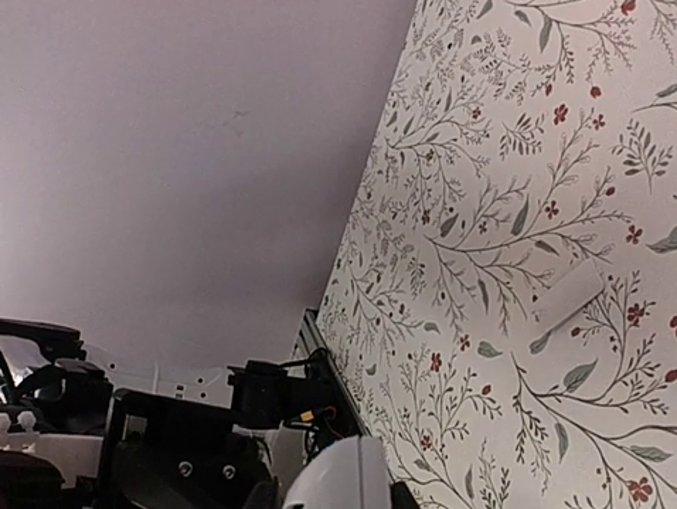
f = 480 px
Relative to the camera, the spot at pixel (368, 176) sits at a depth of 710 mm.
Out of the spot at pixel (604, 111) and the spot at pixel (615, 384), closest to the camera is the spot at pixel (615, 384).
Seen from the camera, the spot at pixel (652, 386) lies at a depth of 230 mm.
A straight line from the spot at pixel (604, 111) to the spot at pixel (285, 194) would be 543 mm long.
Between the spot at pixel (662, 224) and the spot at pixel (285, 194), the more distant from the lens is the spot at pixel (285, 194).
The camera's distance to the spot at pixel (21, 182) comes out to 647 mm.
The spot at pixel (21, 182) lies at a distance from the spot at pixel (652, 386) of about 819 mm.
